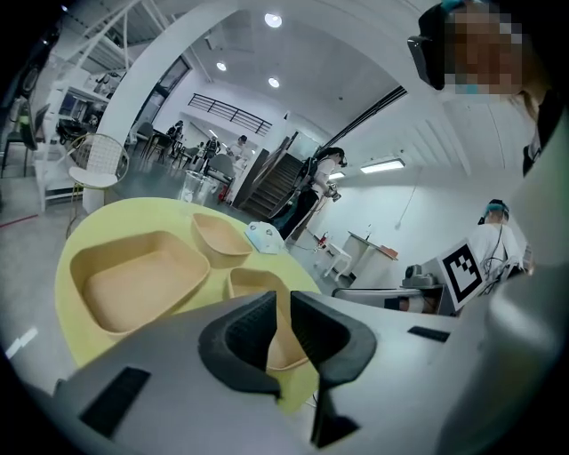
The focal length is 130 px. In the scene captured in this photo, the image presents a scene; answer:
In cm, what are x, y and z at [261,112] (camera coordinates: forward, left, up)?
(529.6, 106.8, 557.0)

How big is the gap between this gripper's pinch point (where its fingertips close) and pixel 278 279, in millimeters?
151

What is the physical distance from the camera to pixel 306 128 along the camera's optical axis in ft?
19.04

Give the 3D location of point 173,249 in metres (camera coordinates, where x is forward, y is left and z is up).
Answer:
(0.184, 0.181, -0.037)

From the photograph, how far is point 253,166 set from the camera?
2379 millimetres

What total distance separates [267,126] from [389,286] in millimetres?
7399

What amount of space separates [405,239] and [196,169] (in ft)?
16.22

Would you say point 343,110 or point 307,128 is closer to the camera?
point 343,110

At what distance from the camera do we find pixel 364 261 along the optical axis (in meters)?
2.10

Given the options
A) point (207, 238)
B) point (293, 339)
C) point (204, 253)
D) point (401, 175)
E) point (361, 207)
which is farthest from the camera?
point (361, 207)

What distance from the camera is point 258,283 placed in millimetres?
249

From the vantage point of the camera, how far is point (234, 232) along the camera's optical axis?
1.155ft

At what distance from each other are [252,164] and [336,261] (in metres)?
2.19

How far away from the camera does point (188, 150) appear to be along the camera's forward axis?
313.5 cm

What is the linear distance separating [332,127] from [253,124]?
12.452 ft

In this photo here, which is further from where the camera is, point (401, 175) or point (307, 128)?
point (307, 128)

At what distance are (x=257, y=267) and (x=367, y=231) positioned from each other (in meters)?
2.89

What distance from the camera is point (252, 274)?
236mm

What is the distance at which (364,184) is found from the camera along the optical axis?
3336 mm

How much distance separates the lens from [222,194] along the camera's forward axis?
2.51 meters

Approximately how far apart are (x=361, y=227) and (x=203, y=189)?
10.401 ft

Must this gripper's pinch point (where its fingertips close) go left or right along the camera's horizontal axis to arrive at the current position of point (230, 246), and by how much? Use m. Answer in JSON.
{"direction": "left", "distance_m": 0.148}

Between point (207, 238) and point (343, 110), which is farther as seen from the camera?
point (343, 110)

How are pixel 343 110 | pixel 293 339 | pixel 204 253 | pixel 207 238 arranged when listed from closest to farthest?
pixel 293 339
pixel 204 253
pixel 207 238
pixel 343 110

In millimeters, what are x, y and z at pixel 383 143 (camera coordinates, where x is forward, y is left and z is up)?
(1950, -1883, 1585)

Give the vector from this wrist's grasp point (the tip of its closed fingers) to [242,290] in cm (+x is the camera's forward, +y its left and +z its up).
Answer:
(11.6, 8.4, -6.2)

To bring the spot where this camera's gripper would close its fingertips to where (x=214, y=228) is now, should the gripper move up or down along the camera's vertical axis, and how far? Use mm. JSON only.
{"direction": "up", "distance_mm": 49}
